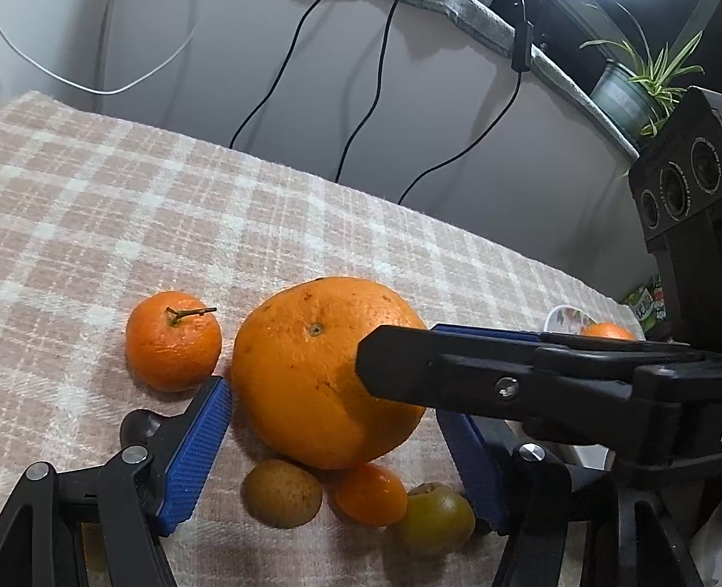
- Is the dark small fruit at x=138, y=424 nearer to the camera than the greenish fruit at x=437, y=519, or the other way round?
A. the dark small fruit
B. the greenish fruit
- A
